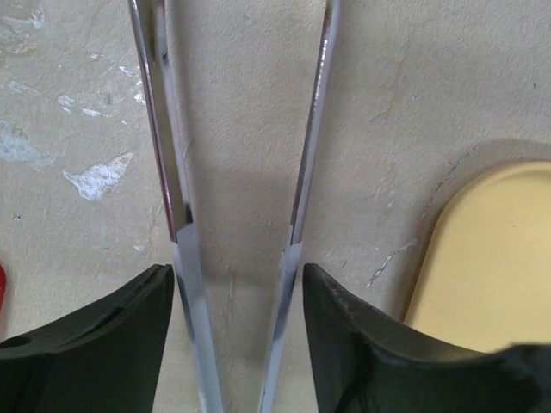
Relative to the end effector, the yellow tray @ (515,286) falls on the right.
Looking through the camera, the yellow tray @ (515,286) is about 16.2 cm away.
